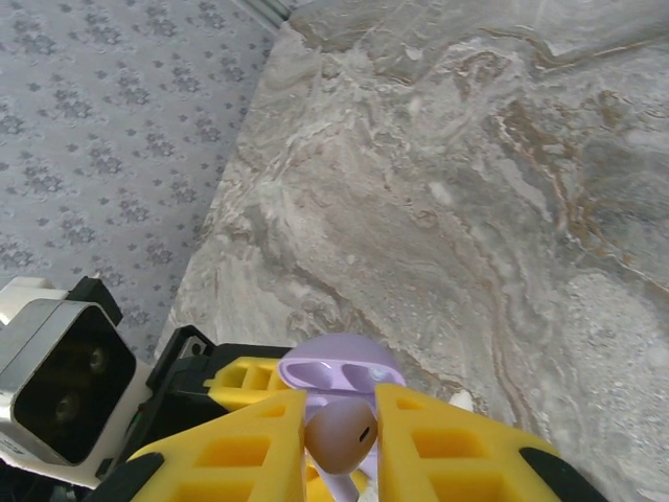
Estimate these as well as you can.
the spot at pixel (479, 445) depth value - 0.067 m
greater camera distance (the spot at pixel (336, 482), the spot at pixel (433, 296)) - the spot at pixel (433, 296)
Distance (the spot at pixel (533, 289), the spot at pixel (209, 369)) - 0.228 m
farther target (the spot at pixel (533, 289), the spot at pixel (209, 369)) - the spot at pixel (533, 289)
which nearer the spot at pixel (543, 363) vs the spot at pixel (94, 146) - the spot at pixel (543, 363)
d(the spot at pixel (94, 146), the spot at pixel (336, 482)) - 0.666 m
